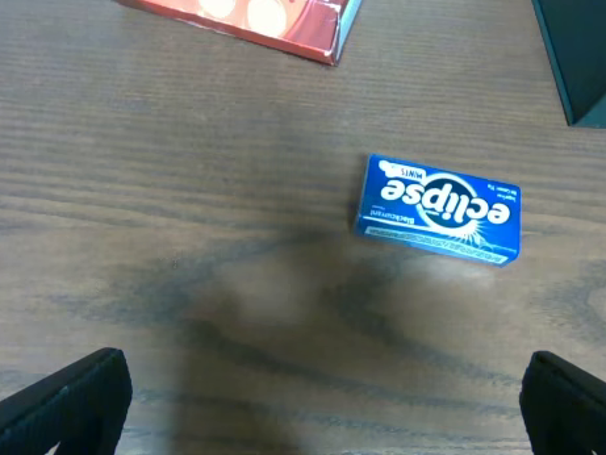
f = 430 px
[request] How wide is the blue mint box at (443,212), so I know how far to open the claw? Reply in plain English.
[reply] Close to 3.9 centimeters.
